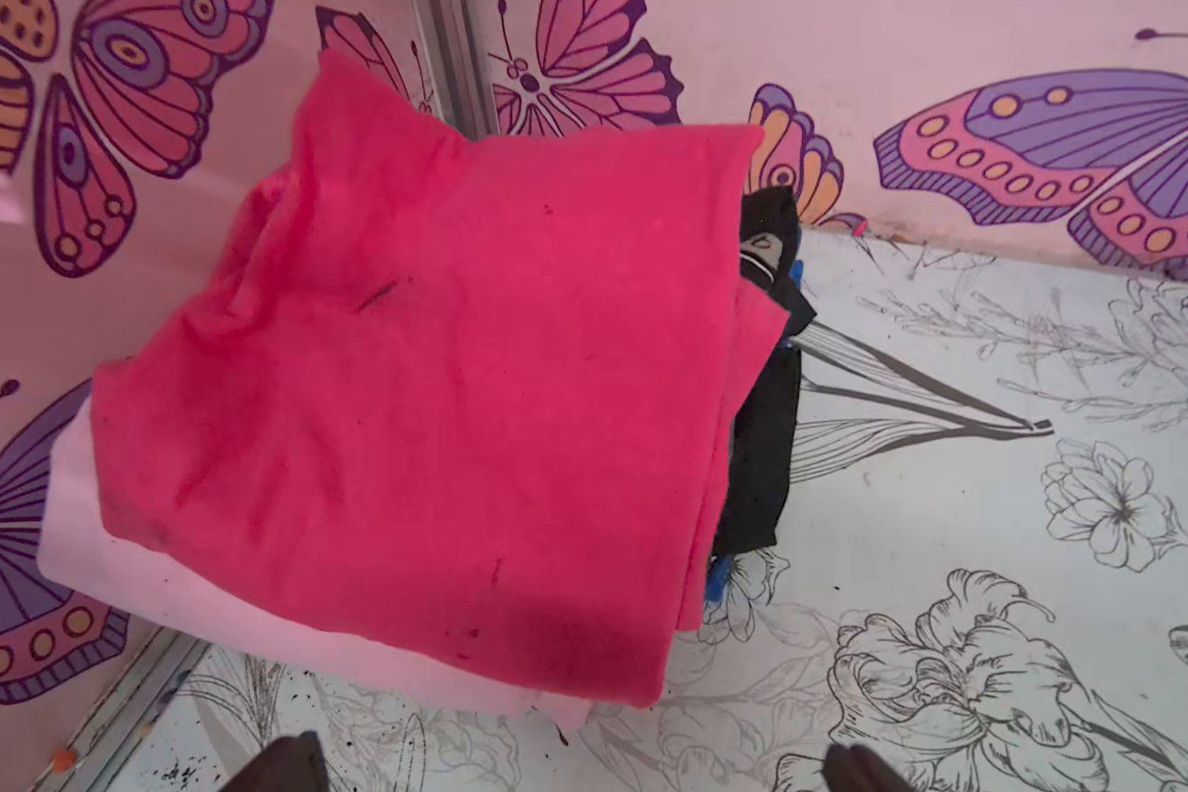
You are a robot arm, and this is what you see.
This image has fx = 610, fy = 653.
> Determine whether the folded crimson cloth t-shirt at (x=447, y=385) is narrower than 8 cm. Return a boolean.
false
> Depth reading at the dark cloth t-shirt at (x=761, y=449)? In centimeters, please. Reply in plain English.
Somewhere near 27.7 cm.
